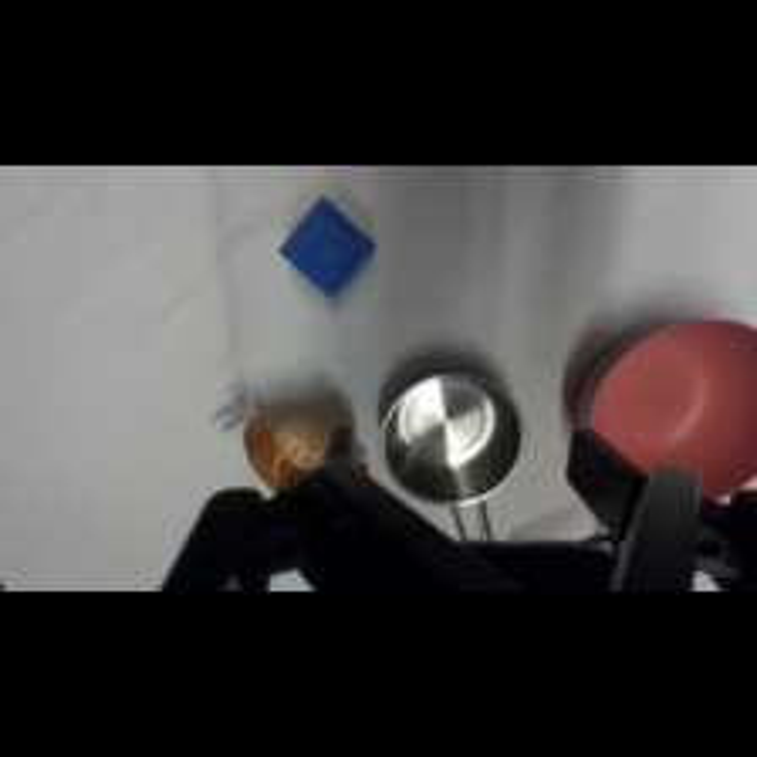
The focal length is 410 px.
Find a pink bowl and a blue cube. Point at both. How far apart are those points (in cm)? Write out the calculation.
Pink bowl: at (677, 407), depth ≈ 40.2 cm
Blue cube: at (326, 245), depth ≈ 32.6 cm
Gap across the image ≈ 36.1 cm
Depth gap = 40.2 - 32.6 = 7.6 cm
Total distance = sqrt(gap across the image^2 + depth gap^2) = sqrt(36.1^2 + 7.6^2) = 36.9 cm
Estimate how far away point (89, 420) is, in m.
0.425
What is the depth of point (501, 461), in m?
0.393
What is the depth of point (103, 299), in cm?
38.9
